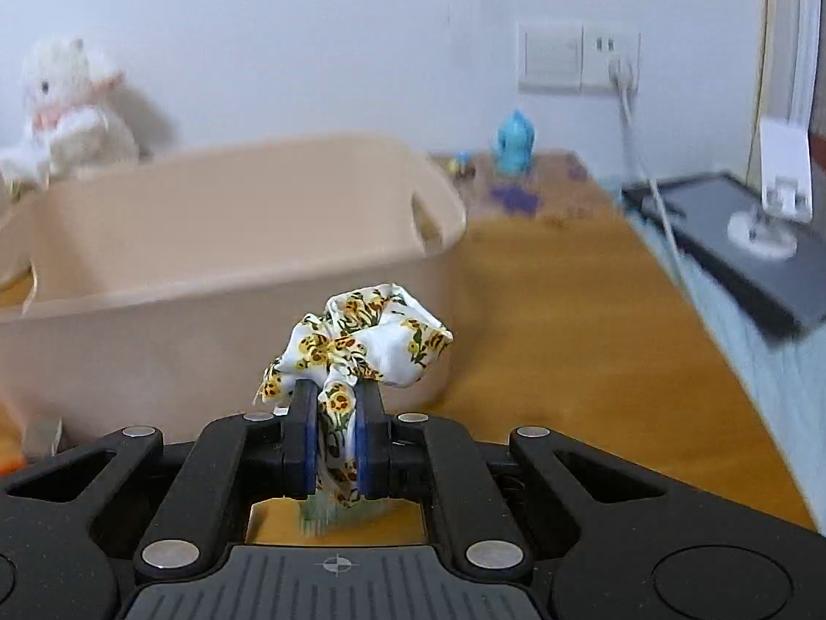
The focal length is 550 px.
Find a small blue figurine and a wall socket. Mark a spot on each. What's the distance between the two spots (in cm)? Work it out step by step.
Small blue figurine: pixel (516, 134), depth ≈ 59.6 cm
Wall socket: pixel (606, 40), depth ≈ 60.1 cm
Gap across the image ≈ 19.4 cm
Depth gap = 60.1 - 59.6 = 0.5 cm
Straight-line distance = sqrt(gap across the image^2 + depth gap^2) = sqrt(19.4^2 + 0.5^2) = 19.4 cm
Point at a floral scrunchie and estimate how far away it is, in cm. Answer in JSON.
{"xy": [378, 333], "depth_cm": 14.3}
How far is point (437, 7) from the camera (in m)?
0.608
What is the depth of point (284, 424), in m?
0.101
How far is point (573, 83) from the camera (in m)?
0.636
